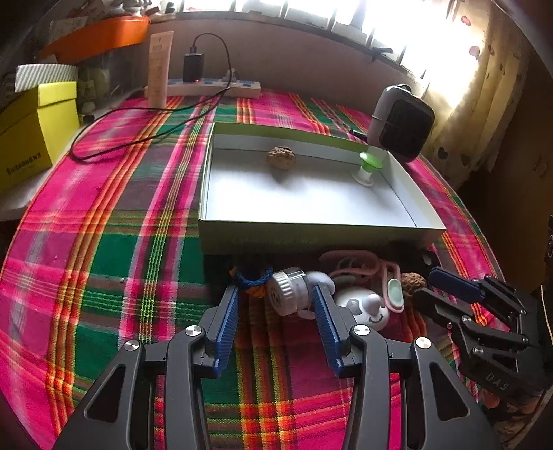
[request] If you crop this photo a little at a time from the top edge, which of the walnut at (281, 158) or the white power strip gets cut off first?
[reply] the white power strip
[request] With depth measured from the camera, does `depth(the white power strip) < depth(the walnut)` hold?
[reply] no
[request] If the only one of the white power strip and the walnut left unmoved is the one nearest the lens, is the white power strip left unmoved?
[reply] no
